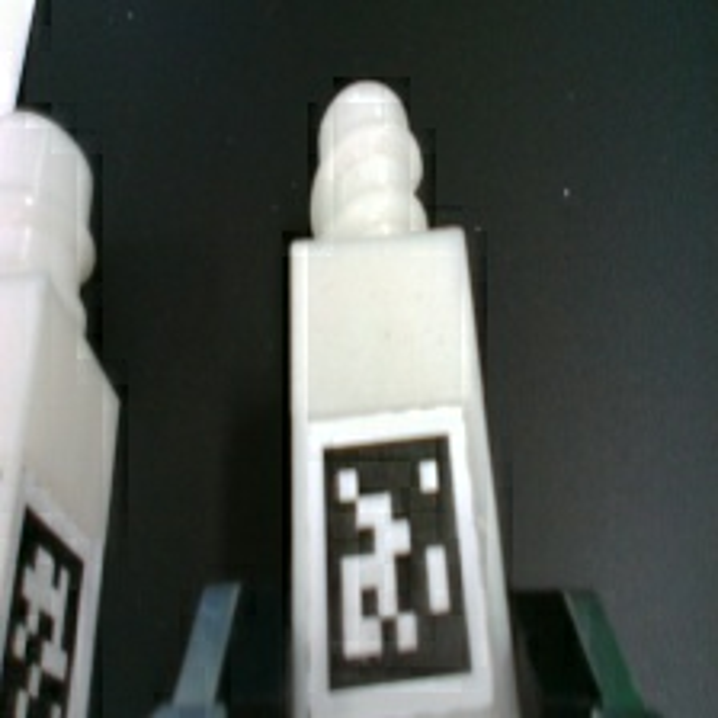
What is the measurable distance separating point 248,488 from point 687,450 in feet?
0.312

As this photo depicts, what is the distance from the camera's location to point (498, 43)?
142mm

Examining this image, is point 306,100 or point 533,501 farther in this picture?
point 306,100

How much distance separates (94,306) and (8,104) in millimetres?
47

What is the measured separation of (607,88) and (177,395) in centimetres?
12.0

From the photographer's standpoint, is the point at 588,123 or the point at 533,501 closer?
the point at 533,501

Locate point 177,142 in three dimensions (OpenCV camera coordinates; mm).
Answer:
(-48, -31, 131)

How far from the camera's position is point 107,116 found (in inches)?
5.22

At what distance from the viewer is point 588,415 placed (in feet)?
0.370

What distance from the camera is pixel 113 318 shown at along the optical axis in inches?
4.59

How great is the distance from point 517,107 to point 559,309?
3.6cm

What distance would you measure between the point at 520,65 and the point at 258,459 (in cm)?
9.3

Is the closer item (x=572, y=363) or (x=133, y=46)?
(x=572, y=363)

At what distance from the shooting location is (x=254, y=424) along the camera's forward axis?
0.110 metres

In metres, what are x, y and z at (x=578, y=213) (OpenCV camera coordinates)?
(0.054, -0.020, 0.127)

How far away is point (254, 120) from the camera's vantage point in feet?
0.438

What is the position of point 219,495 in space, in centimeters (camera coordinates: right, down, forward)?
(-3.0, 1.7, 10.6)

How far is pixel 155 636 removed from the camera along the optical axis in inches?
3.87

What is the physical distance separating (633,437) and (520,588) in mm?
33

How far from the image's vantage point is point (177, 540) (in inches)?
4.06

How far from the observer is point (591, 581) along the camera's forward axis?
0.103 meters
